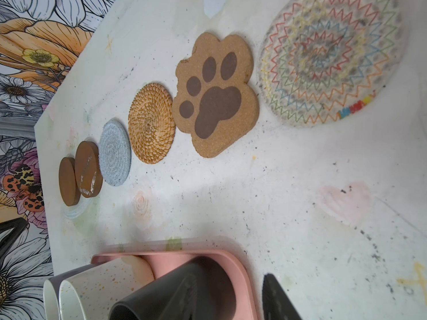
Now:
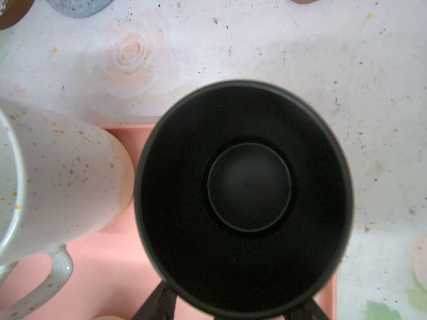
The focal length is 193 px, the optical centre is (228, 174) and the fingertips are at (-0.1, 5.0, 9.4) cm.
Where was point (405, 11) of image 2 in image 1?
[277, 150]
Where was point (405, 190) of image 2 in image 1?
[312, 301]
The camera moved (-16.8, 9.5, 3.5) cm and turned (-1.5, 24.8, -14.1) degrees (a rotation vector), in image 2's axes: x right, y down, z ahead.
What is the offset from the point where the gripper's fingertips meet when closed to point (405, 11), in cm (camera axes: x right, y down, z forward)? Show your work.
Same point in image 1: (277, 150)
Lens distortion: small
With the camera's turn undone = (277, 150) rotated by (1.5, -24.8, 14.1) degrees = (198, 148)
Shift in x = 198 - 405 = -207 px
Pixels from centre = 198 - 228 = -30 px
Depth = (focal length × move right - pixels from centre × move ahead) / shift = (193 × (-16.8) - (-30) × 3.5) / (-207) = (-3242.4 - (-105)) / (-207) = -3137.4 / (-207) = 15.2 cm
Right of the camera ≈ 13.9 cm
Down from the camera ≈ -12.1 cm
From the fingertips = (right, down, depth) - fingertips = (13.9, -12.1, 15.2) - (-0.1, 5.0, 9.4) = (14.0, -17.1, 5.8) cm
Between the fingers? no
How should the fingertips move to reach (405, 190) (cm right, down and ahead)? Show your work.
Same point in image 1: (312, 301)
Lens distortion: small
With the camera's turn undone = (312, 301) rotated by (1.5, -24.8, 14.1) degrees = (194, 293)
Shift in x = 194 - 405 = -211 px
Pixels from centre = 194 - 228 = -34 px
Depth = (focal length × move right - pixels from centre × move ahead) / shift = (193 × (-16.8) - (-34) × 3.5) / (-211) = (-3242.4 - (-119)) / (-211) = -3123.4 / (-211) = 14.8 cm
Right of the camera = (x - centre x) × depth / focal length = (405 - 228) × 14.8 / 193 = 13.6 cm
Down from the camera = (y - centre y) × depth / focal length = (190 - 174) × 14.8 / 193 = 1.2 cm
From the fingertips = (right, down, depth) - fingertips = (13.6, 1.2, 14.8) - (-0.1, 5.0, 9.4) = (13.7, -3.8, 5.4) cm
Between the fingers? no
